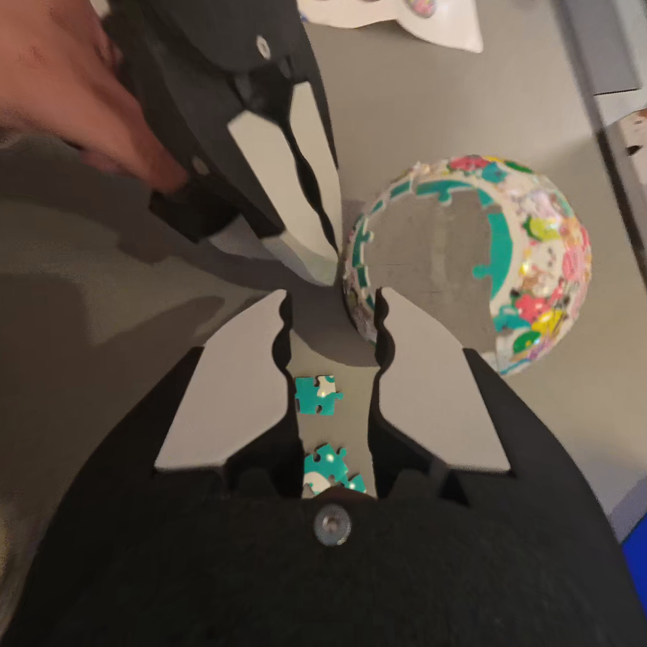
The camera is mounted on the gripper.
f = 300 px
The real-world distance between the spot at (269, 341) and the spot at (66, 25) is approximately 11.2 cm.
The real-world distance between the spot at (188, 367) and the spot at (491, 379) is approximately 8.3 cm.
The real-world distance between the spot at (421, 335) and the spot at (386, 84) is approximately 27.0 cm.
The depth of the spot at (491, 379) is 8.0 cm.
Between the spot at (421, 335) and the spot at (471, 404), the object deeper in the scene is the spot at (421, 335).
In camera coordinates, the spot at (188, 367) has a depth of 8.7 cm.
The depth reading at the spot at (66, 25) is 9.1 cm.
